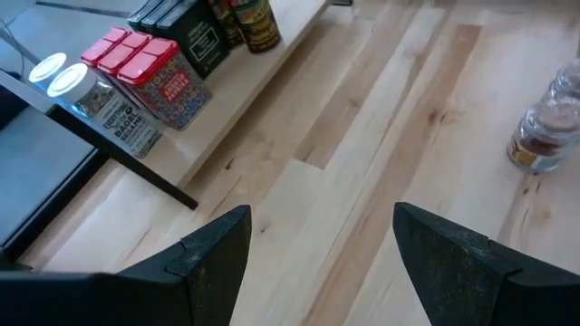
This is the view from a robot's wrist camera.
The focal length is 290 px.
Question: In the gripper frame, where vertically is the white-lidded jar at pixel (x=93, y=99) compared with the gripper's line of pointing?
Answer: up by 19 millimeters

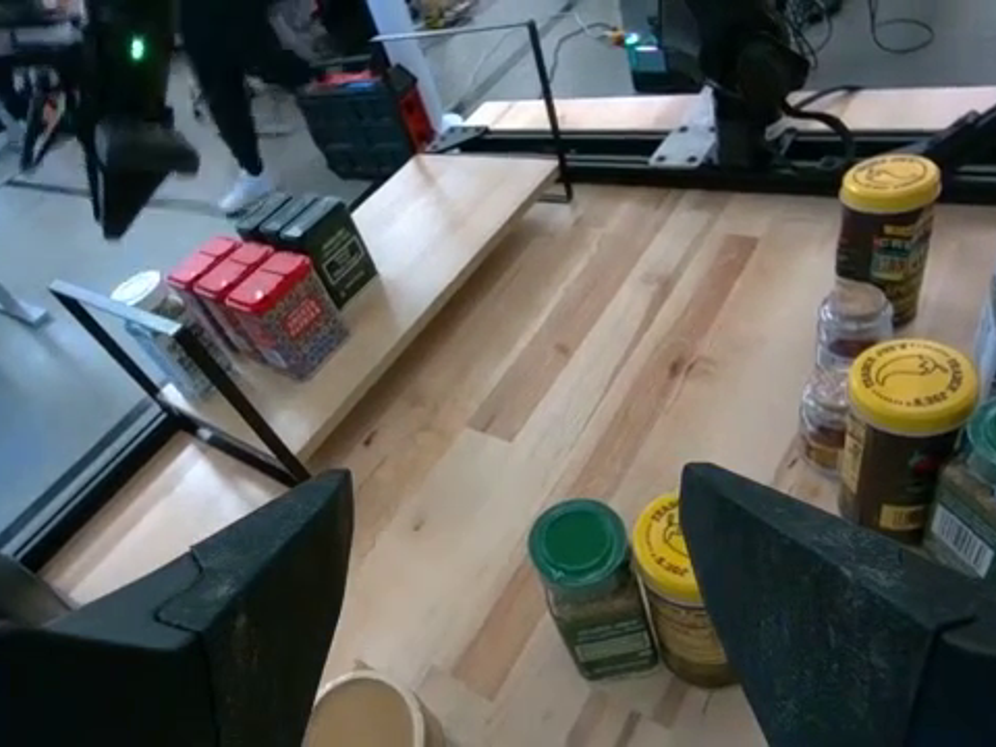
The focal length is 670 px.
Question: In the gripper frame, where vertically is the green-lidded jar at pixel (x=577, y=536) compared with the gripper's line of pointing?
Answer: down by 112 millimeters

